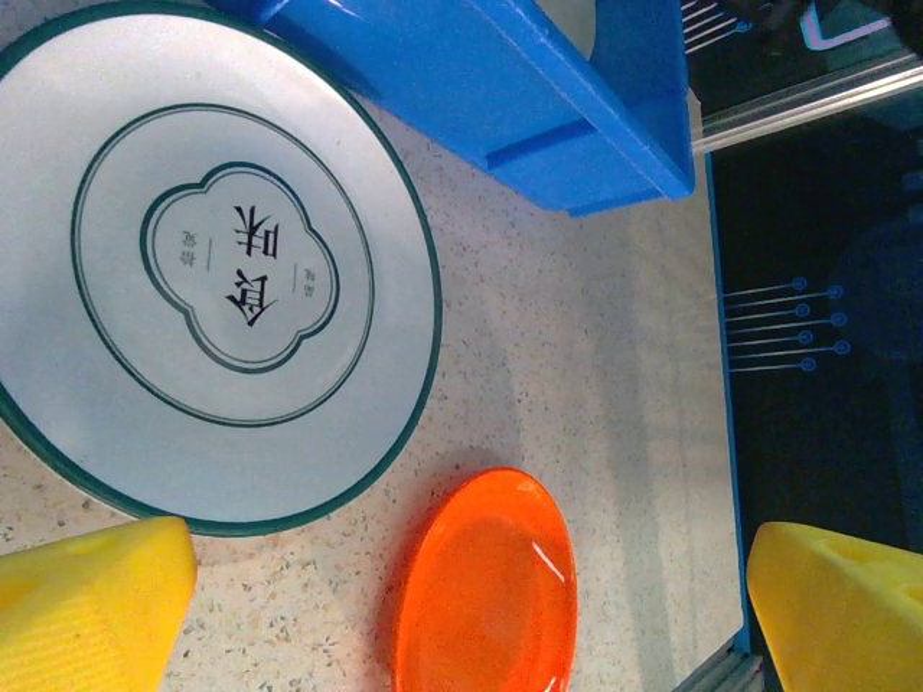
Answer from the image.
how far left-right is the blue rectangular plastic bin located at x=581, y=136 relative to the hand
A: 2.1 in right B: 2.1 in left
A
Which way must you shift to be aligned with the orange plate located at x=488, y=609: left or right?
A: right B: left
A
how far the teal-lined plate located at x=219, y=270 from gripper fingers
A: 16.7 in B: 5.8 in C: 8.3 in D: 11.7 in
B
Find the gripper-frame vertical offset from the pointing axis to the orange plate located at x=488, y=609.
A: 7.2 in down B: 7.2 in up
A
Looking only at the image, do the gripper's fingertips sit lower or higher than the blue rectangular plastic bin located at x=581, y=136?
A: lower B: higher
A
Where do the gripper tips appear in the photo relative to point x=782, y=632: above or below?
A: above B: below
A
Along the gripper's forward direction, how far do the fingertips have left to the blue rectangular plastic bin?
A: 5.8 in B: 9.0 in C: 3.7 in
B
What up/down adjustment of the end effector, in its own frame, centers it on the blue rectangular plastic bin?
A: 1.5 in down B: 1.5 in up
B
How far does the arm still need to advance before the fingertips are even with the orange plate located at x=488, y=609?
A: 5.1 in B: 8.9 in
A
